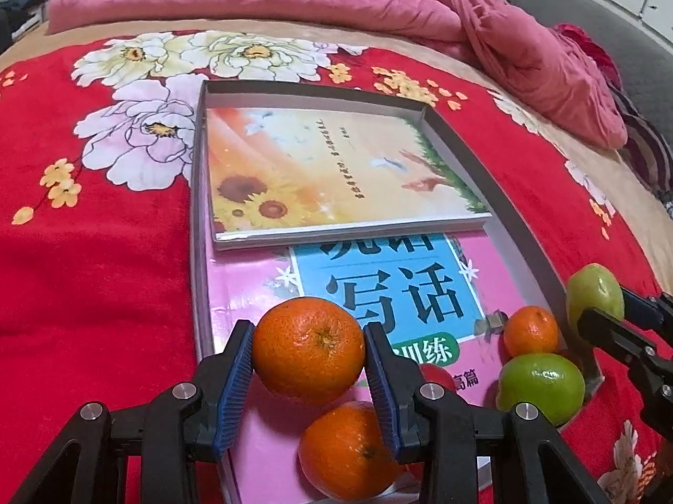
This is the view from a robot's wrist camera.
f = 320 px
will need to grip the large orange mandarin at column 308, row 347, how wide is it
(in cm) Answer in JSON.
Answer:
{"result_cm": 4.0}
Which would the camera see as farther away: the red flowered blanket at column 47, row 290 or the yellow sunflower book? Answer in JSON.
Answer:
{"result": "yellow sunflower book"}
So how far away from us is the large orange mandarin at column 308, row 347 in this picture, in cm? Answer in JSON.
Answer:
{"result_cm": 10.1}
